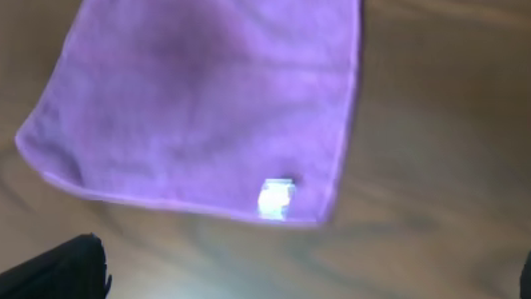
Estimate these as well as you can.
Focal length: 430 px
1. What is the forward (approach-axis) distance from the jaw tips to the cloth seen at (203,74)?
approximately 31.3 cm
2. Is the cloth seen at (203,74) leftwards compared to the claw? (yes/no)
yes
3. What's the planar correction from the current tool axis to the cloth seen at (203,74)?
10.4 cm left, then 5.9 cm down
